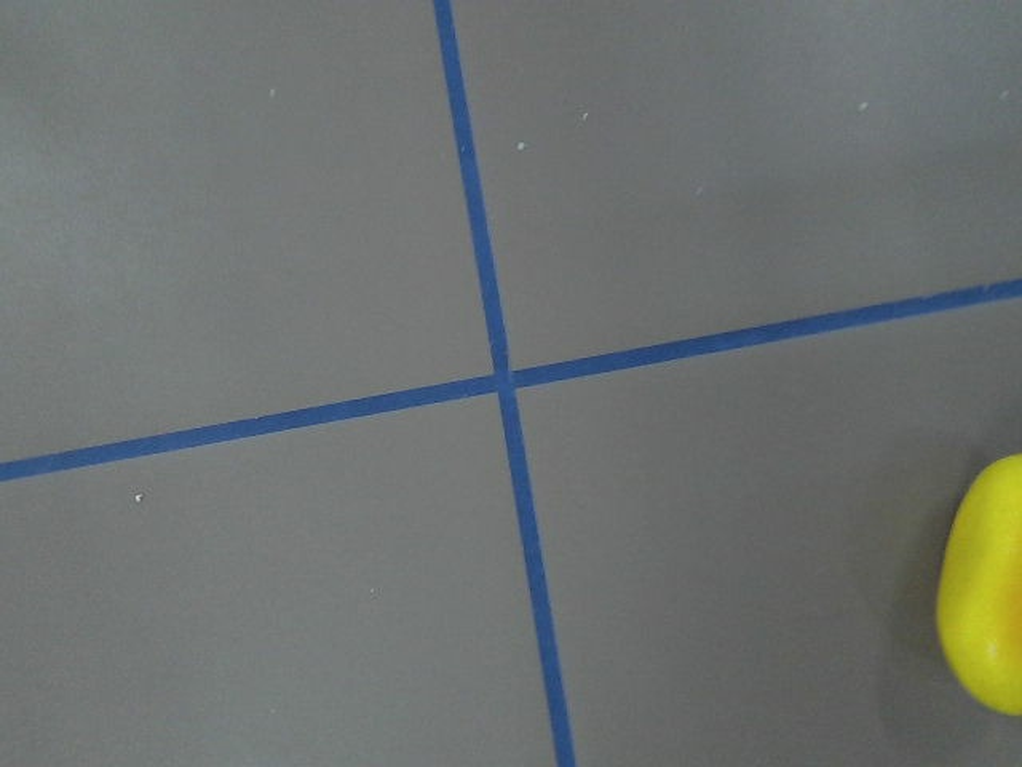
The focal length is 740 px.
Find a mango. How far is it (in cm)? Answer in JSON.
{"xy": [981, 574], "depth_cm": 35.5}
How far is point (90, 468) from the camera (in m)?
0.412
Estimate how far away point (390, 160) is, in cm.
42.0
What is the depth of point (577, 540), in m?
0.401
